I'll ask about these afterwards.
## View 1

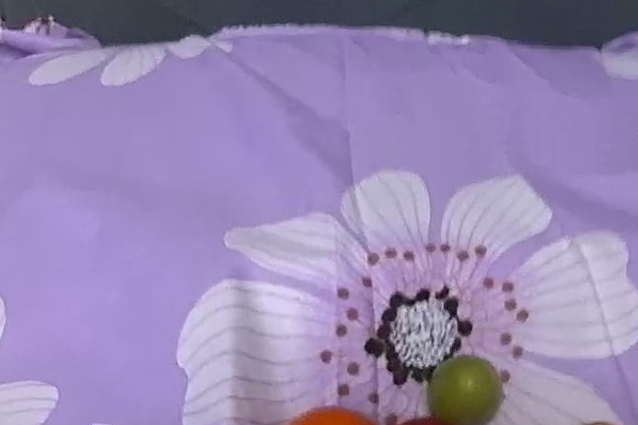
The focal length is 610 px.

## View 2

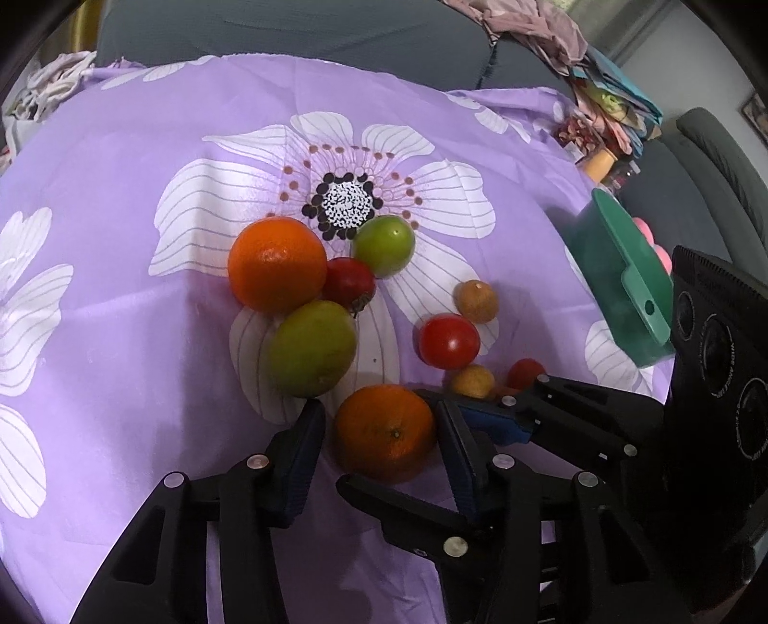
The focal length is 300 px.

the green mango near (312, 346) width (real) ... 42 millimetres.
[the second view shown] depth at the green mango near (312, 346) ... 108 millimetres.
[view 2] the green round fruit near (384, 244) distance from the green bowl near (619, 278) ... 187 millimetres.
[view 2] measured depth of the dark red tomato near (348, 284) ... 139 millimetres.
